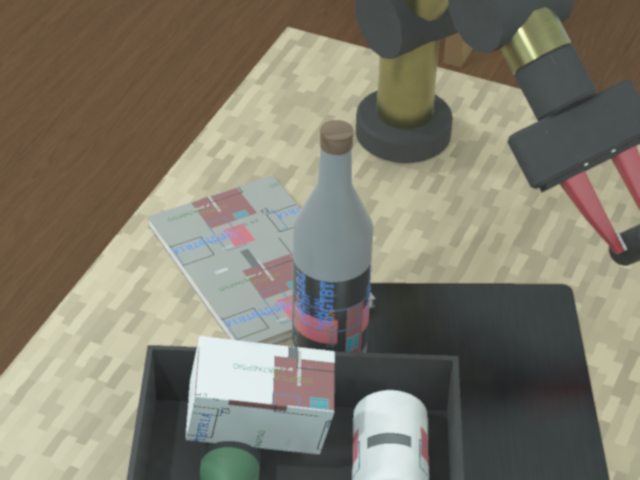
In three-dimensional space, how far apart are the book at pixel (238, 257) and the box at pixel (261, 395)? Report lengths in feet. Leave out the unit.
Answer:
1.1
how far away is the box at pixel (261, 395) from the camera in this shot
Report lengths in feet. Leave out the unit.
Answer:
4.7
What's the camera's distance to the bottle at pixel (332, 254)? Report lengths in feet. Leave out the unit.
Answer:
4.9
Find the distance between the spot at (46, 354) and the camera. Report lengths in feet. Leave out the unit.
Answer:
5.4
